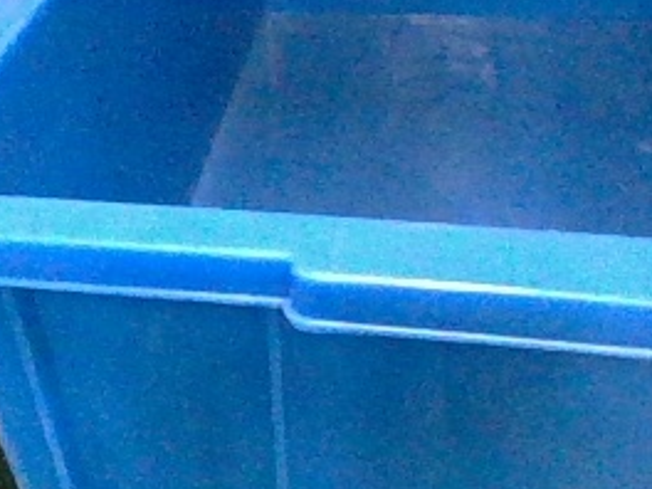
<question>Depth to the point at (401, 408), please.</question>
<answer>24.2 cm or so.</answer>
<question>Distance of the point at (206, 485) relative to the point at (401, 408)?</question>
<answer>Looks like 7.4 cm.</answer>
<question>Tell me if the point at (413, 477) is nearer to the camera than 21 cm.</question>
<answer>Nope</answer>
